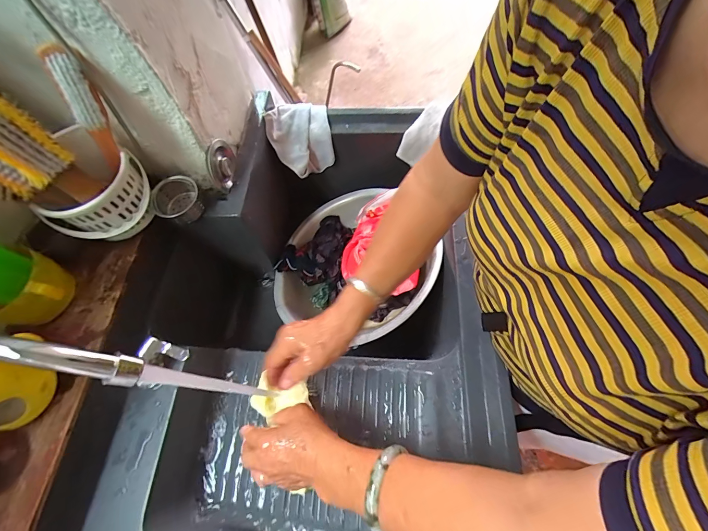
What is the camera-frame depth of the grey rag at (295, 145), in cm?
67.2
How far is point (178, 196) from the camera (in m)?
0.48
